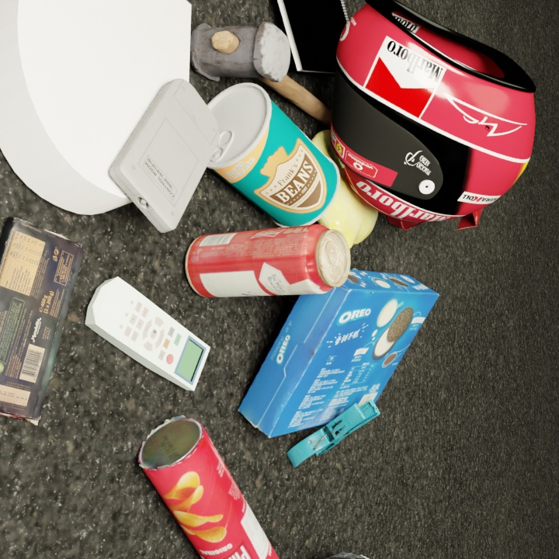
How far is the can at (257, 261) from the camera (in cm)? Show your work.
Edges: (184, 266), (351, 257)
Real size ≈ 16.7 cm
Apparent size = √((351 − 184)² + (266 − 257)²) = 167 px
Focal length ≈ 710 px
Distance from the camera = focal length × real size ÷ apparent size = 710 × 16.7 ÷ 167 = 71.0 cm
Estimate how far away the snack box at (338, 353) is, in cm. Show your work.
Edges: (370, 270), (271, 437)
Real size ≈ 23.5 cm
Apparent size = √((370 − 271)² + (437 − 270)²) = 194 px
Distance from the camera = focal length × real size ÷ apparent size = 710 × 23.5 ÷ 194 = 86.0 cm
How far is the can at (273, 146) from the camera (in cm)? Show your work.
Edges: (210, 101), (320, 217)
Real size ≈ 17.6 cm
Apparent size = √((320 − 210)² + (217 − 101)²) = 160 px
Distance from the camera = focal length × real size ÷ apparent size = 710 × 17.6 ÷ 160 = 78.1 cm
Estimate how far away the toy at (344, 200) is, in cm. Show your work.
Edges: (311, 140), (368, 236)
Real size ≈ 14.8 cm
Apparent size = √((368 − 311)² + (236 − 140)²) = 112 px
Distance from the camera = focal length × real size ÷ apparent size = 710 × 14.8 ÷ 112 = 93.8 cm
